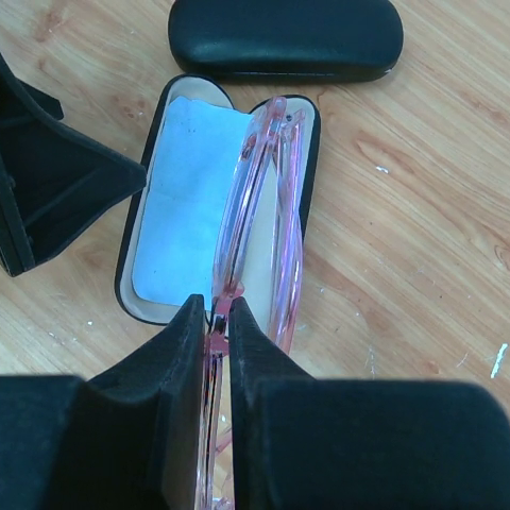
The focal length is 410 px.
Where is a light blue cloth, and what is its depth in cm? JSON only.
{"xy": [202, 133], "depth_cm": 27.8}
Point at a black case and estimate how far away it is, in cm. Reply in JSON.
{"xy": [204, 85], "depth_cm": 27.1}
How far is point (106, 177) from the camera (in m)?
0.197
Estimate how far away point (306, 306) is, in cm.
28.4
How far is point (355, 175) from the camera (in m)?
0.297
